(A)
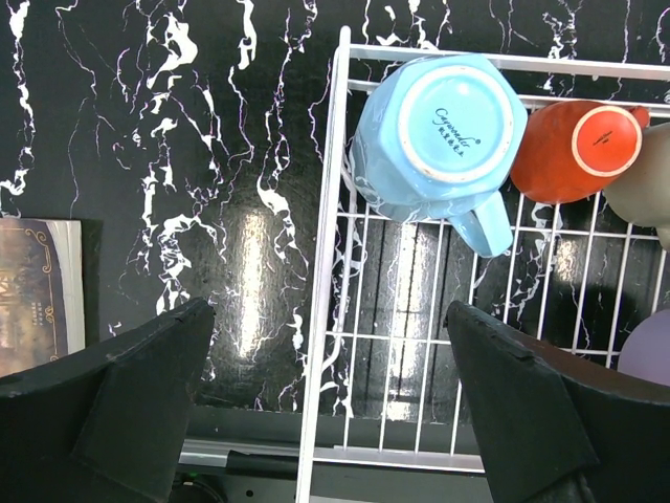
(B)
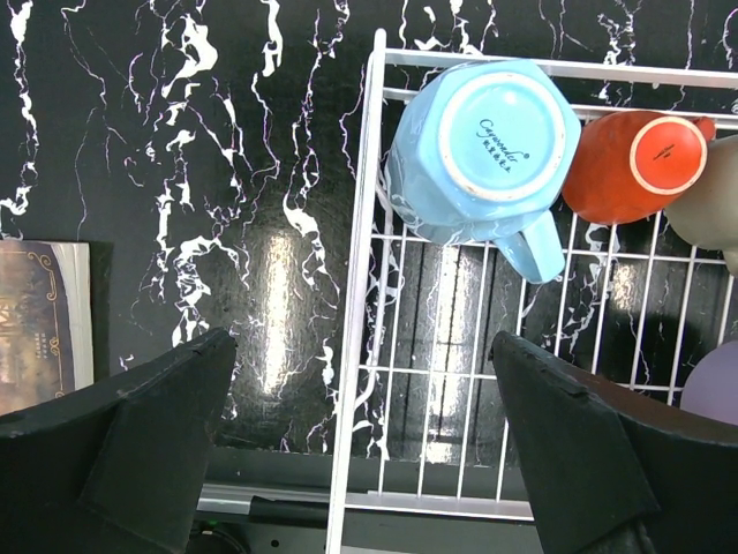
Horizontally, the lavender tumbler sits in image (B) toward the right.
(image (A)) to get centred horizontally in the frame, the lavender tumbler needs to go left.
